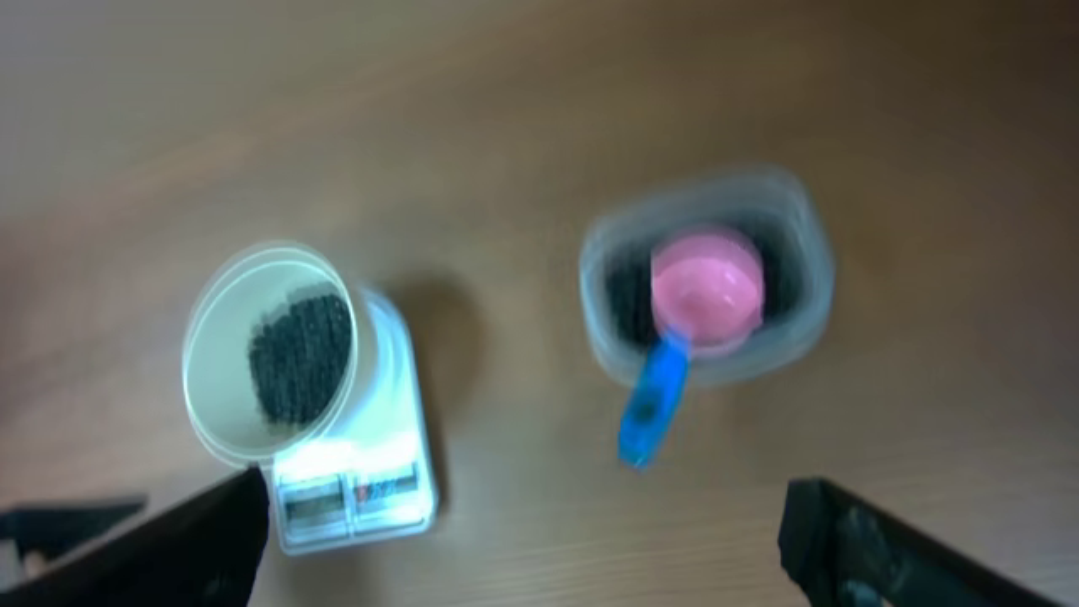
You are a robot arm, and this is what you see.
The pink scoop is roughly 73 millimetres across.
The scale has a depth from the camera of 474 millimetres.
